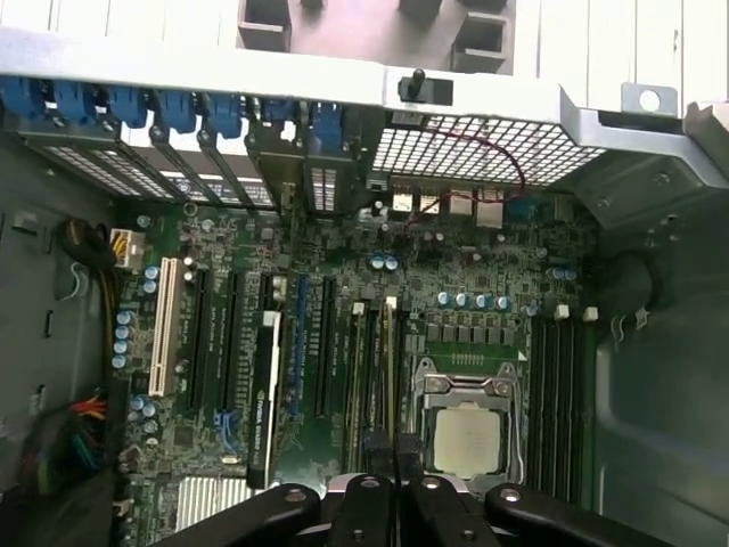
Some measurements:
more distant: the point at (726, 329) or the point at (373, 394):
the point at (373, 394)
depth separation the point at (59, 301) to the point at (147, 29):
87mm
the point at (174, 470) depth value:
284mm
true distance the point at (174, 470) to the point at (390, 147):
237mm
